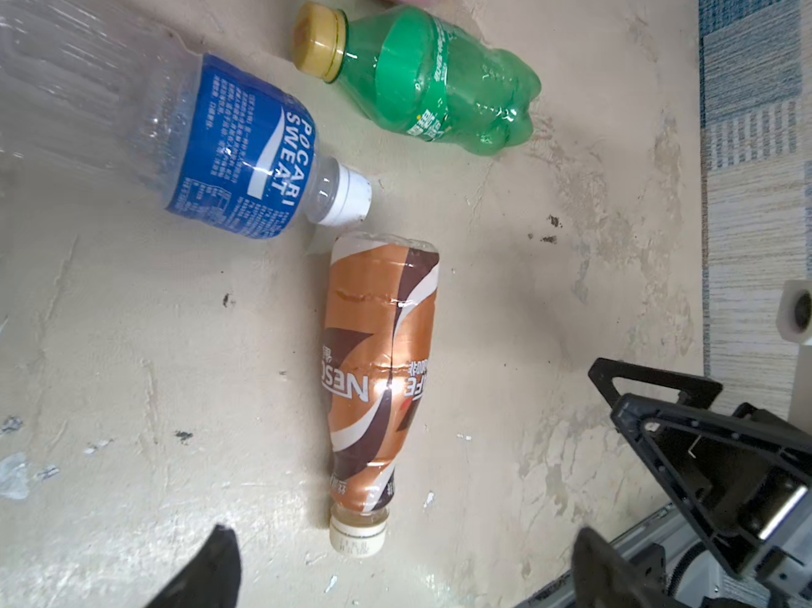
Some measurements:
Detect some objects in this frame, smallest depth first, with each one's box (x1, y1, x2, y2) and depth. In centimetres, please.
- clear plastic bottle: [321, 232, 440, 557]; 20.1 cm
- green plastic bottle: [292, 2, 541, 155]; 21.7 cm

